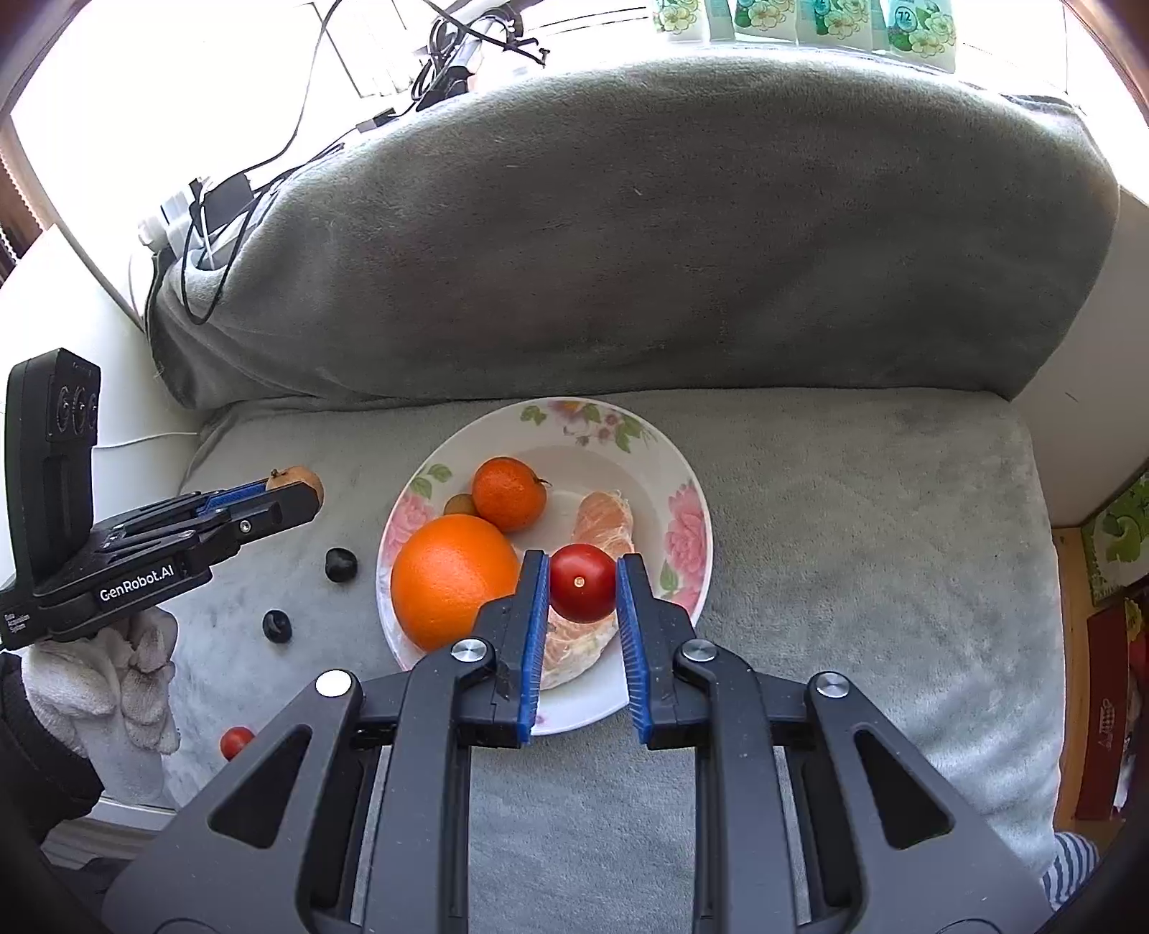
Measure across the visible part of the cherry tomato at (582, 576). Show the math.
Actual span ≈ 2.4 cm
Endpoints: (582, 544), (582, 622)
Apparent span = 622 - 544 = 78 px
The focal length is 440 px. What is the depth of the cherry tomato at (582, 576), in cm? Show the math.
Distance = focal length · actual span / apparent span = 440 · 2.4 / 78 = 13.5 cm
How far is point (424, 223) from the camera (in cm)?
18.5
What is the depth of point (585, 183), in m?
0.166
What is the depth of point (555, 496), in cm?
25.1
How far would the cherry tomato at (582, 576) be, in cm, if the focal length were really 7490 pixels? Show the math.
Distance = focal length · actual span / apparent span = 7490 · 2.4 / 78 = 230.5 cm
